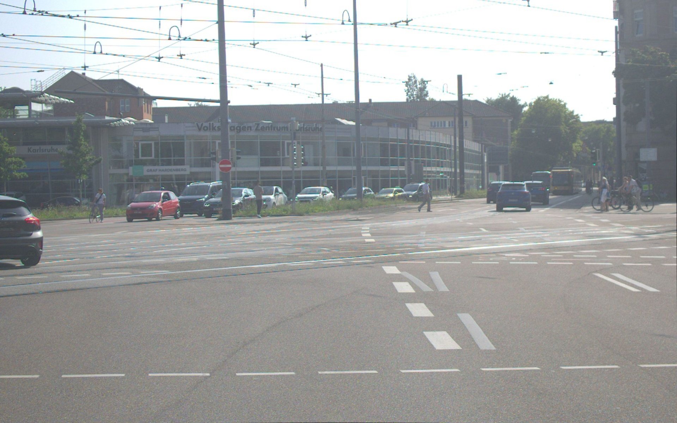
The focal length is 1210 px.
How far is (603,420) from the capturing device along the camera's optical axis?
8.01 meters

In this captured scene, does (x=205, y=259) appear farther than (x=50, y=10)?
No

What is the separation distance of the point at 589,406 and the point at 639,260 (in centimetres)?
1490

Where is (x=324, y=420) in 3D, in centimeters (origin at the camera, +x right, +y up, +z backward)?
(-8, -138, -788)

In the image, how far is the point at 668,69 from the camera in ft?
258

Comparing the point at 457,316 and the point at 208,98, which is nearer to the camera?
the point at 457,316

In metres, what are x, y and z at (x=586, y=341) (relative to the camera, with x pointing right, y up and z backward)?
(2.54, -1.36, -12.29)

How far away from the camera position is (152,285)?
59.6 ft

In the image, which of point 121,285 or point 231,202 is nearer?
point 121,285

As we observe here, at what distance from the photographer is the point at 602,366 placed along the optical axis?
10.6 meters

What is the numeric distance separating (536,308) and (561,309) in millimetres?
309

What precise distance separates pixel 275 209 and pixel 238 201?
4.91 metres

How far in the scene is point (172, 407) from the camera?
8560 millimetres

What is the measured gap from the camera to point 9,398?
8842mm

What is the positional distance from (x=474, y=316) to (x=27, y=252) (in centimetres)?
1113

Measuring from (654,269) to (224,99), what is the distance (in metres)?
35.3

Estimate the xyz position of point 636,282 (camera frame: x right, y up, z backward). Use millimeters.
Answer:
(4667, -1169, -18754)

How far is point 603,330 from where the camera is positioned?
43.0 ft

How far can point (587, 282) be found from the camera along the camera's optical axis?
18941 mm

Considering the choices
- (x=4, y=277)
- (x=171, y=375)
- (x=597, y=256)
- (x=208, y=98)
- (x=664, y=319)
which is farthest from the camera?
(x=208, y=98)

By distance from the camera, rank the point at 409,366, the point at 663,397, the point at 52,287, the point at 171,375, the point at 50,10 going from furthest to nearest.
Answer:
1. the point at 50,10
2. the point at 52,287
3. the point at 409,366
4. the point at 171,375
5. the point at 663,397

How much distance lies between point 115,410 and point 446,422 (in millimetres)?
2289

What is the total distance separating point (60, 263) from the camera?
23402 mm
